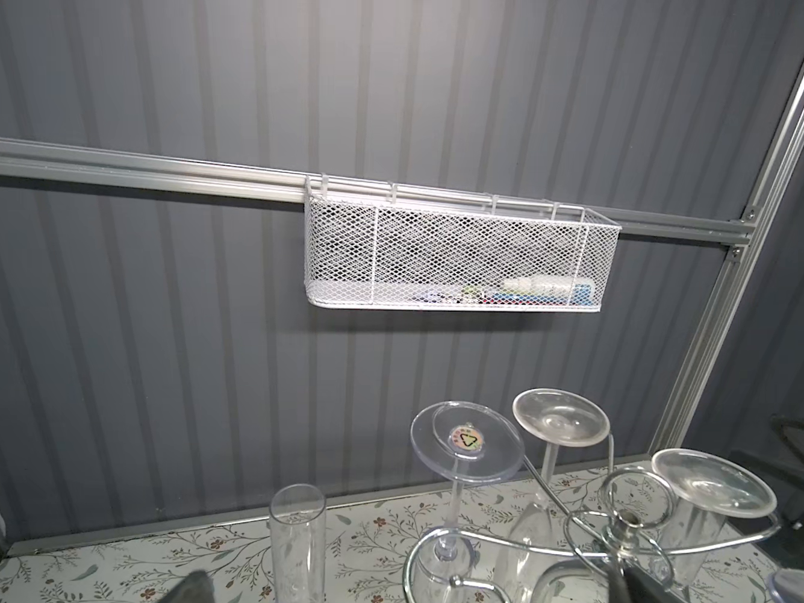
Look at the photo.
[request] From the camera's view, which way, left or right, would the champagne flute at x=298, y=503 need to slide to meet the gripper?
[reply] Right.
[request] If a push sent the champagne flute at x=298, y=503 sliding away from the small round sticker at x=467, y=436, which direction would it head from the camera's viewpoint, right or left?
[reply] Left.
